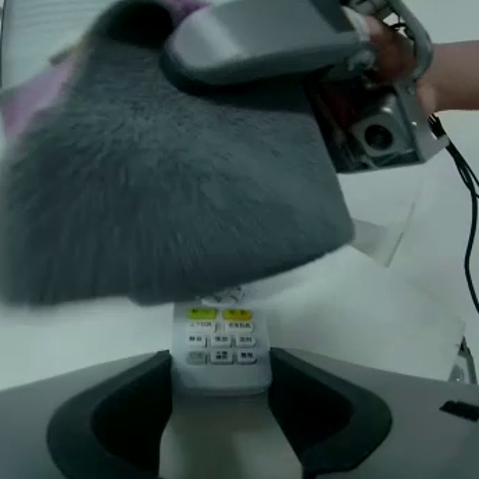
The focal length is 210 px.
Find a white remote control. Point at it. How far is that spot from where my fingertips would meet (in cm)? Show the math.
Where the fingertips would meet: pixel (231, 352), depth ≈ 11.0 cm
White remote control: pixel (218, 345), depth ≈ 7.2 cm
Forward = object depth − fingertip depth = 7.2 − 11.0 = -3.8 cm
Right of the fingertips ≈ -0.7 cm
Down from the fingertips ≈ -2.1 cm
Total distance = √(forward² + right² + down²) = √((-3.8)² + (-0.7)² + (-2.1)²) = 4.4 cm
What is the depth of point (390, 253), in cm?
57.1
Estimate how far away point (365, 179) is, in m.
0.61
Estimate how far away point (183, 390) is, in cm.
6.3
